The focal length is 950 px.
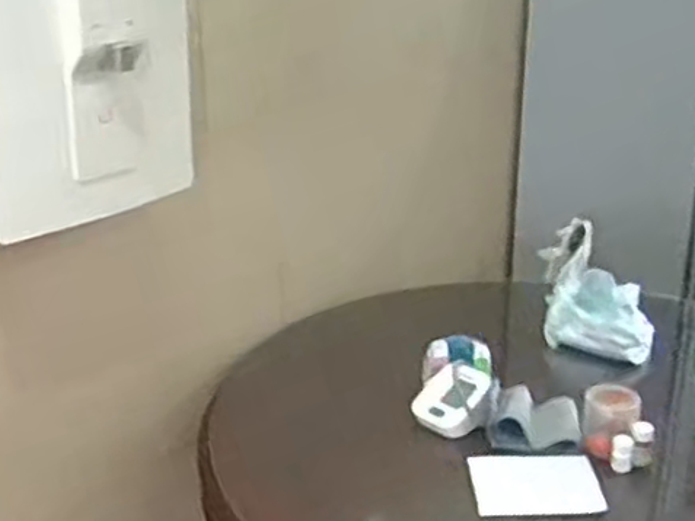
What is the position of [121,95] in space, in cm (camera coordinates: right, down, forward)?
(-30.5, -22.4, 128.6)

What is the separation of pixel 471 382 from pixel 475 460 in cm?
15.2

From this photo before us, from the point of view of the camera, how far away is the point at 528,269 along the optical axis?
284.5cm

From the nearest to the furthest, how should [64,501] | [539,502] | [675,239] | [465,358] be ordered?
[539,502]
[465,358]
[64,501]
[675,239]

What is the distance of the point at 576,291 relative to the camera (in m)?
1.977

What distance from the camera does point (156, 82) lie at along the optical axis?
132.2cm

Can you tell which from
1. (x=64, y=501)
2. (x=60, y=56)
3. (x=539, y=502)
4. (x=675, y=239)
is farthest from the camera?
(x=675, y=239)

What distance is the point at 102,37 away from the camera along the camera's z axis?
1.229 meters

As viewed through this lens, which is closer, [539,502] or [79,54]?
[79,54]

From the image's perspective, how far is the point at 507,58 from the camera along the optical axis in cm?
265.4

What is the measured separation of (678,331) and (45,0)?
1957 millimetres

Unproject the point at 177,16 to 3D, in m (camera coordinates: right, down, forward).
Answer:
(-0.237, -0.340, 1.324)

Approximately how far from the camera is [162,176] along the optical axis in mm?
1381

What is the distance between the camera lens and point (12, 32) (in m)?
1.158

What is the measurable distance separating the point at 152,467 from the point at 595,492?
100.8 cm

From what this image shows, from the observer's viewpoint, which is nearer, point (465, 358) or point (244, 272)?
point (465, 358)

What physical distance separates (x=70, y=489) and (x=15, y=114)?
1010mm

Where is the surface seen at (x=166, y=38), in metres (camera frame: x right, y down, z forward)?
(-0.249, -0.307, 1.311)

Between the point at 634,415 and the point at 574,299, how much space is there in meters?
0.484

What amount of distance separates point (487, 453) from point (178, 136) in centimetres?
72.1

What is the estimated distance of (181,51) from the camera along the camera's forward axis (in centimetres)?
135.5

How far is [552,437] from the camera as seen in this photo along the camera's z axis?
1.602 meters
